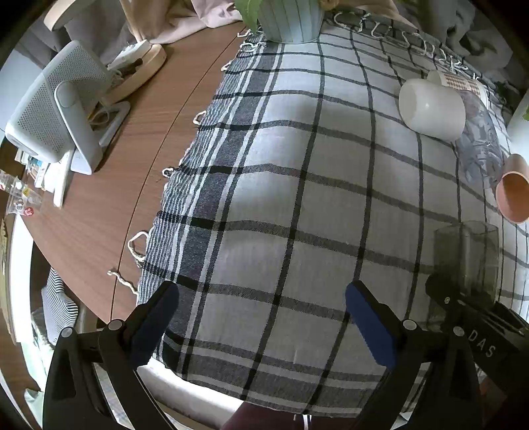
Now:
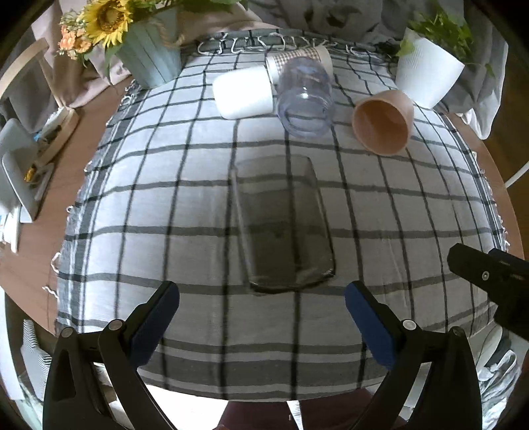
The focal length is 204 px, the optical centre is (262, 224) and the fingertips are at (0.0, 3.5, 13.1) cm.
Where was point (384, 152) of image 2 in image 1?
[509, 218]
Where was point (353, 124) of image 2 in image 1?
[498, 186]
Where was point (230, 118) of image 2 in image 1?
[415, 129]
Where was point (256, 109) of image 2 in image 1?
[443, 134]
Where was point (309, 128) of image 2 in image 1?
[474, 175]
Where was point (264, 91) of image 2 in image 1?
[459, 124]
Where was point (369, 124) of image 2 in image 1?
[503, 189]
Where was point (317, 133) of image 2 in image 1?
[474, 180]
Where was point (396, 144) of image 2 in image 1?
[517, 215]
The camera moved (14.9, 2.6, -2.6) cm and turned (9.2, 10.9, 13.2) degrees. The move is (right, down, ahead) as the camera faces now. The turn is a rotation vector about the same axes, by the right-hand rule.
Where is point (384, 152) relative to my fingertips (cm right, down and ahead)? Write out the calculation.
In image 1: (509, 218)
Lens distortion: too large to triangulate
Depth by eye: about 20.5 cm
Right of the camera: about 15.0 cm
Down from the camera: about -8.7 cm
From the fingertips = (right, down, depth) - fingertips = (15.0, -8.7, 20.5) - (0.0, 3.5, 13.1) = (15.0, -12.2, 7.4) cm
Between the fingers? no
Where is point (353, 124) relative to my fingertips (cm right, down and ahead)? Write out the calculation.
In image 1: (498, 186)
Lens distortion: too large to triangulate
Depth by eye: about 20.7 cm
Right of the camera: about 11.1 cm
Down from the camera: about -12.1 cm
From the fingertips = (right, down, depth) - fingertips = (11.1, -12.1, 20.7) - (0.0, 3.5, 13.1) = (11.1, -15.6, 7.6) cm
Between the fingers? no
